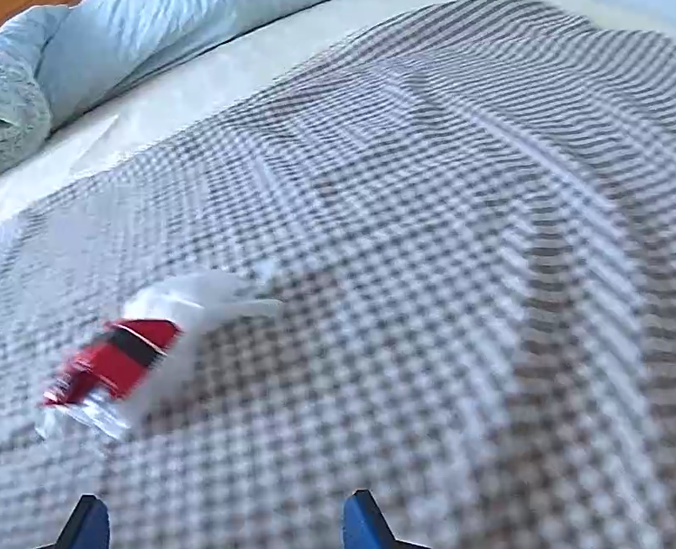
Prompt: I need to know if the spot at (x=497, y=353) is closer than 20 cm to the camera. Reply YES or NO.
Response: NO

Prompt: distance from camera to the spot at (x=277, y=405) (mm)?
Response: 267 mm, roughly.

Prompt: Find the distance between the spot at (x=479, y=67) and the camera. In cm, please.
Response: That's 56 cm.

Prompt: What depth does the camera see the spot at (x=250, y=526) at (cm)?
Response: 21 cm.

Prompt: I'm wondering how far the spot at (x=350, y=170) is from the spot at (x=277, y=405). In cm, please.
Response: My estimate is 24 cm.

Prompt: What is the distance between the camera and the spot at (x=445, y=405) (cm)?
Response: That's 24 cm.

